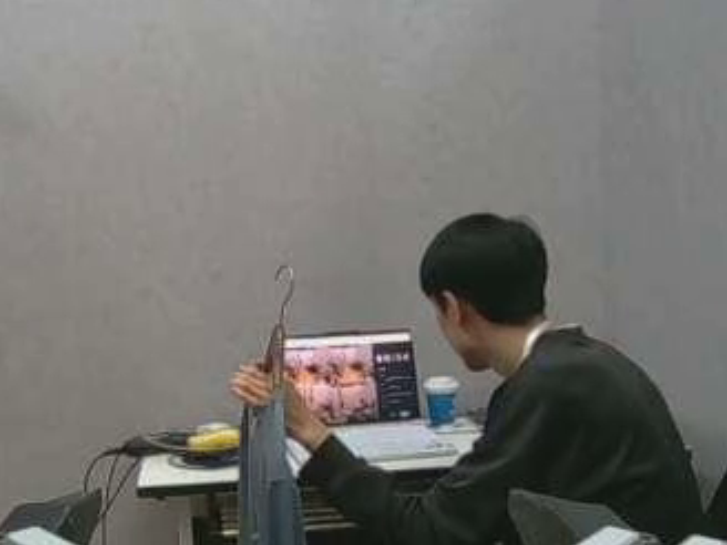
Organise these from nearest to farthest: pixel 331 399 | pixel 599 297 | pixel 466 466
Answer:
1. pixel 466 466
2. pixel 331 399
3. pixel 599 297

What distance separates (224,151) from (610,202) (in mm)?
1042

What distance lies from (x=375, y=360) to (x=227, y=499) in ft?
1.780

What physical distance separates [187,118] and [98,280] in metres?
0.468

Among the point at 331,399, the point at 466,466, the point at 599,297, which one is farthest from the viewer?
the point at 599,297

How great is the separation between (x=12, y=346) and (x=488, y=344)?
120.7cm

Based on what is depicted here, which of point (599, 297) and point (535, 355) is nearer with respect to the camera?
point (535, 355)

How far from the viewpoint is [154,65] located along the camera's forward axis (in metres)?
1.896

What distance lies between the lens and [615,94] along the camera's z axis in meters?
2.121

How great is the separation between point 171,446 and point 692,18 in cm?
151.5

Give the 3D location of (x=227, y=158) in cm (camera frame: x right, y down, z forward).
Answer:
(-35.3, -29.4, 194.9)

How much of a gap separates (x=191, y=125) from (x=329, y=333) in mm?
633

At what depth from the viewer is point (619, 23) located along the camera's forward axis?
2.102 m

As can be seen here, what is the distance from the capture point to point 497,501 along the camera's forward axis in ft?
3.553

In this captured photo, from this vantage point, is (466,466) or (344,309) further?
(344,309)

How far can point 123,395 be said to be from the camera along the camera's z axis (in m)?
1.882

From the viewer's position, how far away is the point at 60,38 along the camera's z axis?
1.834 m

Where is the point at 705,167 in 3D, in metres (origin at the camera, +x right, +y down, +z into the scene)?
(0.749, -0.234, 1.800)

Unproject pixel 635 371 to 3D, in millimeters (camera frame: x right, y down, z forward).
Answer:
(407, 150, 1225)

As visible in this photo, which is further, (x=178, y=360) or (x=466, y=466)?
(x=178, y=360)

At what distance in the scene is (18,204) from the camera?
5.952 ft

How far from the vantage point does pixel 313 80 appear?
2009 mm

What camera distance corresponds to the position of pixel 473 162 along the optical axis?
213.3 centimetres
